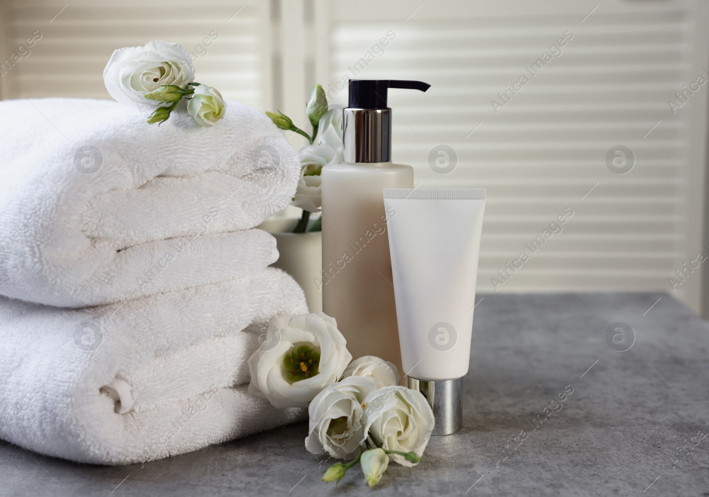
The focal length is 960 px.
(1) What is the true 3D distance from the white rose-like flower seen at x=298, y=360 to the silver tube cap seen at x=442, y=403 in millimetres? No need to be exact. Format: JSON
Solution: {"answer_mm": 90}
(2) For this image, determine the depth of the white rose-like flower seen at x=298, y=360. Measure in millimetres. No need to be exact. Format: JSON
Solution: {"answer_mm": 573}
(3) Camera-to-white squeeze tube seen at x=434, y=288 range in millimetres? No need to be exact. Format: JSON
Solution: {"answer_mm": 564}
(4) Estimate the camera's range to the silver tube cap. Measure in millimetres. No need to be exact. Format: JSON
Solution: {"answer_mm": 575}
